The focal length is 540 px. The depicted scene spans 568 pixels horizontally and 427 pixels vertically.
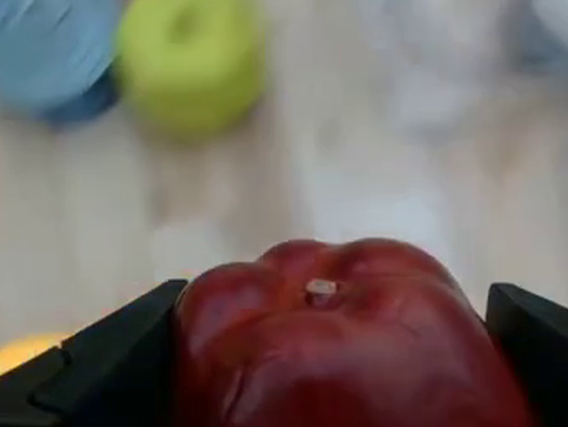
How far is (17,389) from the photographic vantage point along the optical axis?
0.207 ft

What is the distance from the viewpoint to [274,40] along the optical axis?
0.312m

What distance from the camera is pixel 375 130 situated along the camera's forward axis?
0.988 feet

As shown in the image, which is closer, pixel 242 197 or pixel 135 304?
pixel 135 304

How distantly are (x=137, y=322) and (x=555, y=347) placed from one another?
0.211 ft

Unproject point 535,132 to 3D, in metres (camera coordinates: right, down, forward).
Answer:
(0.140, -0.045, 0.300)

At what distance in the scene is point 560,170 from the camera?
296 mm

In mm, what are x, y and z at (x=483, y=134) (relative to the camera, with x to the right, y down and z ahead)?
(111, -44, 300)

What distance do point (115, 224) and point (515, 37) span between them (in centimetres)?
24.8

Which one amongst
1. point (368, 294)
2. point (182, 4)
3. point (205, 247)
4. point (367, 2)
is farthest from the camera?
point (367, 2)

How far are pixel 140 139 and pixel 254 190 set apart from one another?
7.0 centimetres

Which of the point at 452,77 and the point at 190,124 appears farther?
the point at 452,77

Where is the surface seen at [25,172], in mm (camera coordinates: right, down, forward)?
(-142, -22, 298)

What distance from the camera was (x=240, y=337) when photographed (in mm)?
73

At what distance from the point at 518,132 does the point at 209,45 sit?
0.177m

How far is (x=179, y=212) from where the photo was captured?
0.294 m

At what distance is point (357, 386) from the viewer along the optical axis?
0.067 metres

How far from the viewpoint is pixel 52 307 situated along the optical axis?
285 millimetres

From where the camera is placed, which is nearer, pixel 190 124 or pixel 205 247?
pixel 190 124

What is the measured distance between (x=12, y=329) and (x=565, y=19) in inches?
12.66

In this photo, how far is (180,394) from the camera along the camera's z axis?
0.079 m

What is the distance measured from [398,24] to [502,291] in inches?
9.73

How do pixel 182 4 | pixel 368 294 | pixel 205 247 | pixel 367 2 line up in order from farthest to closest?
1. pixel 367 2
2. pixel 205 247
3. pixel 182 4
4. pixel 368 294
